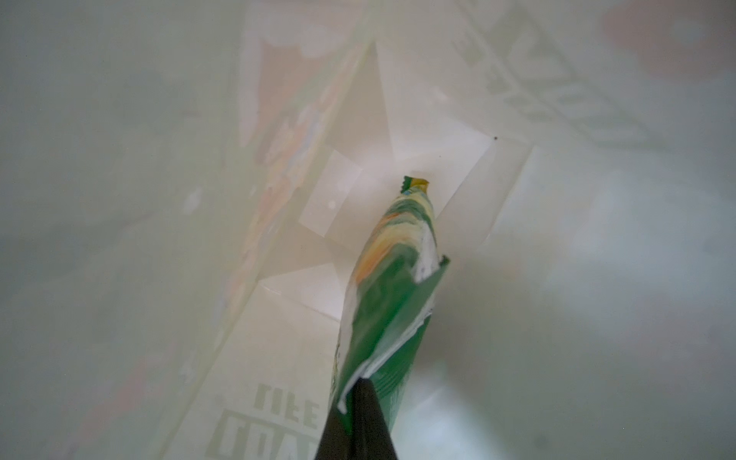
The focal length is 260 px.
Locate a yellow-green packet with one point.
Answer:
[394,255]

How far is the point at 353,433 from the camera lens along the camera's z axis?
0.220ft
